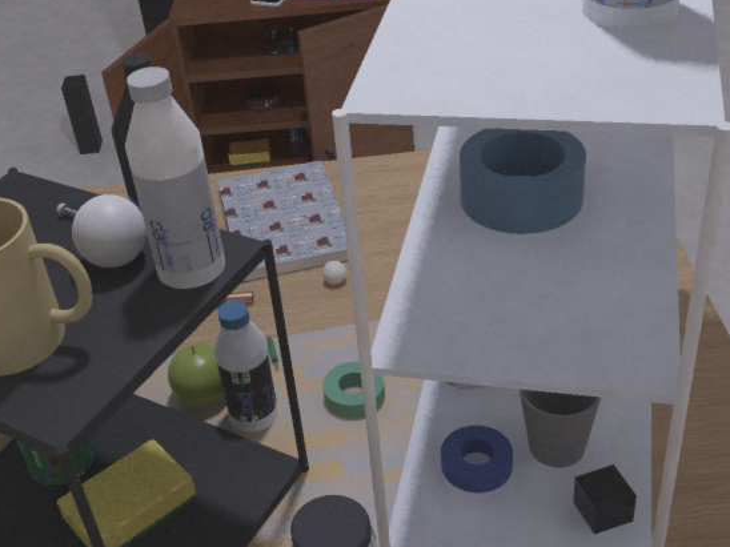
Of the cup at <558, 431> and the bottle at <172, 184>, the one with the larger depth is the cup.
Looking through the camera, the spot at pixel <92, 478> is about ninety-seven centimetres away.
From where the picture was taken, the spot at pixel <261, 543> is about ninety-five centimetres away.
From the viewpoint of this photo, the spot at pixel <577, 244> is eighty-nine centimetres away.
